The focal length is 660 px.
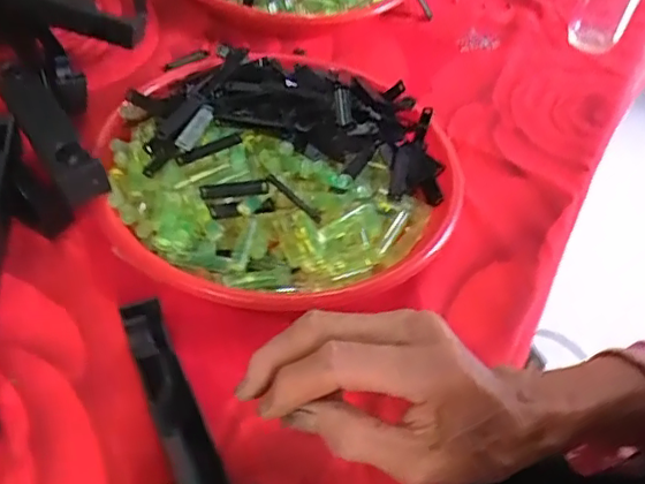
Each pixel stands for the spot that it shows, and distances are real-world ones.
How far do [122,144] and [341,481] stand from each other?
0.26 m

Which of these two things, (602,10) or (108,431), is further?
(602,10)

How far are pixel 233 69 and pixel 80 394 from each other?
263mm

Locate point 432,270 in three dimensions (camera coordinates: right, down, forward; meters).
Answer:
(0.070, 0.018, 0.425)

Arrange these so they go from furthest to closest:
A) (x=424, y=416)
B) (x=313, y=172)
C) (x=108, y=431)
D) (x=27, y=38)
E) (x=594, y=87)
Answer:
(x=594, y=87), (x=27, y=38), (x=313, y=172), (x=108, y=431), (x=424, y=416)

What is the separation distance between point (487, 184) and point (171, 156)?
0.24 metres

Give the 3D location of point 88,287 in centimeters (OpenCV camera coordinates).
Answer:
(-14.4, 2.8, 39.6)

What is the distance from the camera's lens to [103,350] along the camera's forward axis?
37.5cm

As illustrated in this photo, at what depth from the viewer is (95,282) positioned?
1.306 ft

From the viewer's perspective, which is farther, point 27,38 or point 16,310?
point 27,38

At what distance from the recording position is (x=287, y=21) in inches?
25.05

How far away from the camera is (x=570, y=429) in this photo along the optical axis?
1.046 feet

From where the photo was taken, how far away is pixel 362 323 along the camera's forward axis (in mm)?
286

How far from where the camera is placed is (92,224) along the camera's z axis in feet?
1.35

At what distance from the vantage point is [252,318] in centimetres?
37.6

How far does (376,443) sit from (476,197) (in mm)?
252

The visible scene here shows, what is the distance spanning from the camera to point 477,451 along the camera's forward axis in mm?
280

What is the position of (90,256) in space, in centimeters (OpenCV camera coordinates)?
(-14.6, 0.9, 40.5)

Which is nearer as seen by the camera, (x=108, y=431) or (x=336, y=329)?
(x=336, y=329)

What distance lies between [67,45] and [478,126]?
0.37 m

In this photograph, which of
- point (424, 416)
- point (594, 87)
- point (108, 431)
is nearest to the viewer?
point (424, 416)

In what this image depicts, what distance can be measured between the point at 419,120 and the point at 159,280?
0.24 meters

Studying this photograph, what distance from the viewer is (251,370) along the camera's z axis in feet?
0.96
